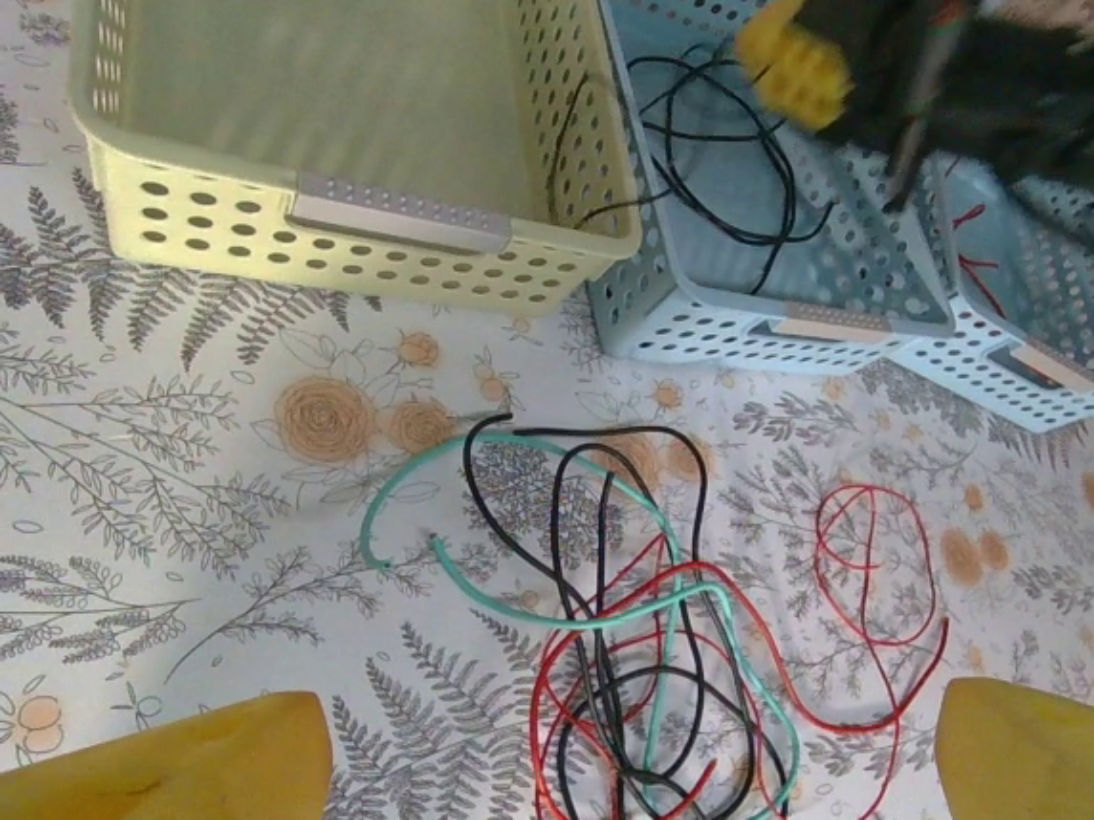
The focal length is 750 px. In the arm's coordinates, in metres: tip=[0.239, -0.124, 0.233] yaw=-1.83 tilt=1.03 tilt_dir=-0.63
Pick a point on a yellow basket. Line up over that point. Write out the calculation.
Yellow basket: pixel (312, 138)
Going straight down, the gripper lands at: (314, 793)
Gap right in the picture: about -0.052 m
Gap up in the picture: about 0.284 m
Picture right, in the arm's axes = (cos(yaw), sin(yaw)) = (cos(-1.83), sin(-1.83)) = (-0.256, -0.967)
Picture up, in the arm's axes = (-sin(yaw), cos(yaw)) = (0.967, -0.256)
Move = gap right * picture right + gap up * picture up = -0.052 * (-0.256, -0.967) + 0.284 * (0.967, -0.256) = (0.288, -0.022) m
Goal = tip + move = (0.239, -0.124) + (0.288, -0.022) = (0.527, -0.146) m
Length of the move = sqrt(0.288^2 + (-0.022)^2) = 0.289 m
Lined up before the move (within 0.02 m)? 0.289 >= 0.02, so no
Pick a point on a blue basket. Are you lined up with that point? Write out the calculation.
Blue basket: pixel (796, 320)
Going straight down, the gripper lands at: (314, 793)
Gap right in the picture: about 0.172 m
Gap up in the picture: about 0.208 m
Picture right, in the arm's axes = (cos(yaw), sin(yaw)) = (cos(-1.83), sin(-1.83)) = (-0.256, -0.967)
Picture up, in the arm's axes = (-sin(yaw), cos(yaw)) = (0.967, -0.256)
Move = gap right * picture right + gap up * picture up = 0.172 * (-0.256, -0.967) + 0.208 * (0.967, -0.256) = (0.157, -0.220) m
Goal = tip + move = (0.239, -0.124) + (0.157, -0.220) = (0.396, -0.344) m
Length of the move = sqrt(0.157^2 + (-0.220)^2) = 0.270 m
Lined up (within 0.02 m)? 0.270 >= 0.02, so no
